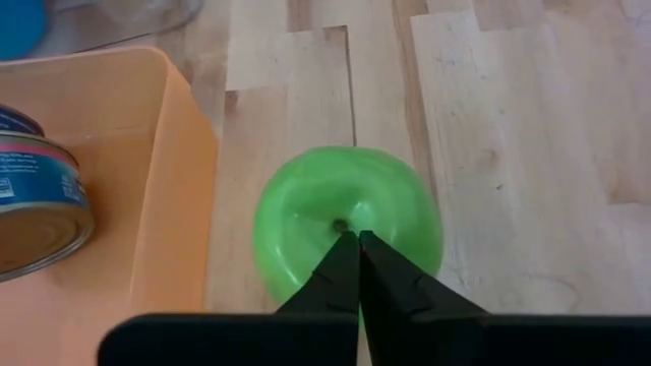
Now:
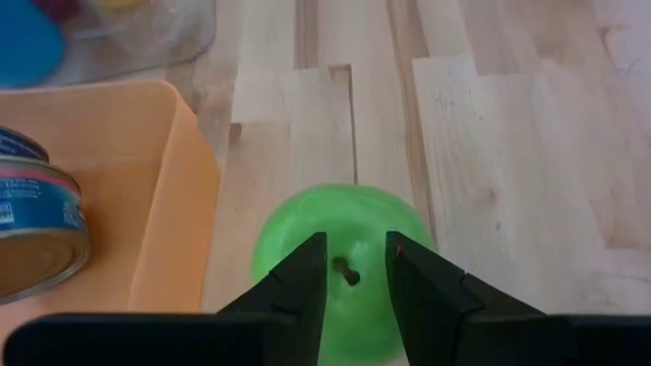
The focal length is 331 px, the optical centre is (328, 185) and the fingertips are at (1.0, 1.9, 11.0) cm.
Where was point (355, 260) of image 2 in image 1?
[355, 221]
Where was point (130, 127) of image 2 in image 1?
[123, 98]
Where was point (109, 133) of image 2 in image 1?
[102, 105]
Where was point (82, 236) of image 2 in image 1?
[84, 209]
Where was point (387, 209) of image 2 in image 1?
[387, 172]
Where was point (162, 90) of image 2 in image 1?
[152, 59]
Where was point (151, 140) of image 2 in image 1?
[145, 112]
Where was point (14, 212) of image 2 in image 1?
[13, 187]
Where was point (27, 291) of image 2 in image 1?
[35, 265]
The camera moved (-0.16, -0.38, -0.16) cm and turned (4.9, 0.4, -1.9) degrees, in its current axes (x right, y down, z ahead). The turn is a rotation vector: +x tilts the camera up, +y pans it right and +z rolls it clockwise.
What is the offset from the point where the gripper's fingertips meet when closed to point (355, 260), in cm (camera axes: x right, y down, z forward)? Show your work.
In image 1: (355, 221)
Lens distortion: small
Corrected for the turn = (355, 221) rotated by (-4.9, -0.4, 1.9) degrees = (351, 251)
Disparity in y = 251 - 260 = -9 px, too small to triangulate
Estimated depth: about 11.6 cm
Right of the camera = (x - centre x) * depth / focal length = (355 - 328) * 11.6 / 331 = 0.9 cm
Down from the camera = (y - centre y) * depth / focal length = (260 - 185) * 11.6 / 331 = 2.6 cm
From the fingertips = (right, down, depth) - fingertips = (0.9, 2.6, 11.6) - (1.0, 1.9, 11.0) = (-0.1, 0.7, 0.6) cm
Between the fingers? yes
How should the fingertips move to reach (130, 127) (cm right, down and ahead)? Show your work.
In image 1: (123, 98)
Lens distortion: small
Corrected for the turn = (123, 98) rotated by (-4.9, -0.4, 1.9) degrees = (126, 121)
Disparity in y = 121 - 127 = -6 px, too small to triangulate
Estimated depth: about 19.8 cm
Right of the camera = (x - centre x) * depth / focal length = (130 - 328) * 19.8 / 331 = -11.8 cm
Down from the camera = (y - centre y) * depth / focal length = (127 - 185) * 19.8 / 331 = -3.5 cm
From the fingertips = (right, down, depth) - fingertips = (-11.8, -3.5, 19.8) - (1.0, 1.9, 11.0) = (-12.8, -5.4, 8.8) cm
Between the fingers? no
